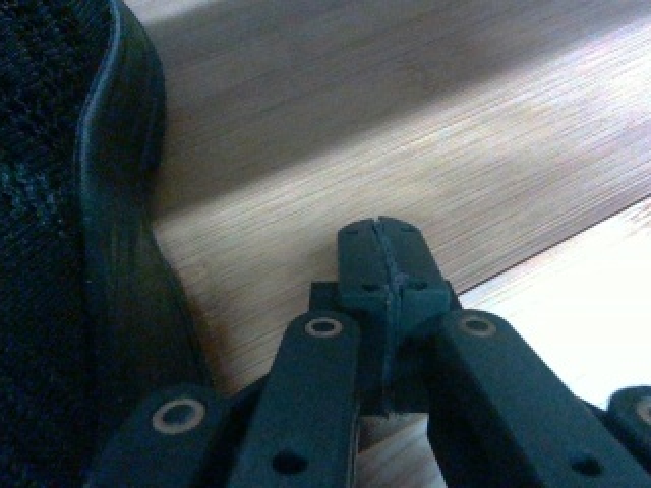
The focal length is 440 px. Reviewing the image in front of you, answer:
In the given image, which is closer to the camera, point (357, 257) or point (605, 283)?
point (357, 257)

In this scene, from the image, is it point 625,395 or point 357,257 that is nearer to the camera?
point 625,395

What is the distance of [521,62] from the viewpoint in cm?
14.9

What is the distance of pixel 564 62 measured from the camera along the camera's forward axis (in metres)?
0.147

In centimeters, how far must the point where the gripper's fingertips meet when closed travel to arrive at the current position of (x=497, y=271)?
3.3

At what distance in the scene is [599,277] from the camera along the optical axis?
0.111 metres

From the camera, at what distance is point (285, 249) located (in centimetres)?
12.3

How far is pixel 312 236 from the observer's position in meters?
0.124

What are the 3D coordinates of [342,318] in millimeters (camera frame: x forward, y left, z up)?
(73, -3, -12)

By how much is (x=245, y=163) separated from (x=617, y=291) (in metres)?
0.110

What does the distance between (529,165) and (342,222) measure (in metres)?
0.058

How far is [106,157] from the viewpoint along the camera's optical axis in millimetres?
109

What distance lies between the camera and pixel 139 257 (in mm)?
95

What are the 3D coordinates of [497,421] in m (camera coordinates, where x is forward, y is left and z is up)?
(0.052, -0.021, -0.021)

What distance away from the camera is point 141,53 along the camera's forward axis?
0.504 feet

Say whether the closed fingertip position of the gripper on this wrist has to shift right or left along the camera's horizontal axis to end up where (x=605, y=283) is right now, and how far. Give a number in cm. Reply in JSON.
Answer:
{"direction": "right", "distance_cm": 5.9}

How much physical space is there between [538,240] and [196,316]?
9.3 centimetres

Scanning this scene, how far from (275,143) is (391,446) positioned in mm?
94

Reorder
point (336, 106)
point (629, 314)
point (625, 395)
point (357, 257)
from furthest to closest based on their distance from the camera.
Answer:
1. point (336, 106)
2. point (629, 314)
3. point (357, 257)
4. point (625, 395)

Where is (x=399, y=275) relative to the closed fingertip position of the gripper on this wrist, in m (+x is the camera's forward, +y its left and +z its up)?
(-0.034, -0.002, 0.002)

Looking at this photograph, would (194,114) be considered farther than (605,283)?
Yes

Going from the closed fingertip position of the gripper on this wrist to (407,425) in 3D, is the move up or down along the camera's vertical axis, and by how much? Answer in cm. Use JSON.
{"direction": "down", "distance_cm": 3.2}

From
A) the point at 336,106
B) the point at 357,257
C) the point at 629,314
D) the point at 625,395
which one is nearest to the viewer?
the point at 625,395

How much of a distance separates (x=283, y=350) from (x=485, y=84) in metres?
0.121

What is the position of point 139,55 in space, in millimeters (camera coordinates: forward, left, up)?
(151, 64, 64)

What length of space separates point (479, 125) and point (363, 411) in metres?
0.097

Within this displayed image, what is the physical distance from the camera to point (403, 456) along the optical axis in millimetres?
95
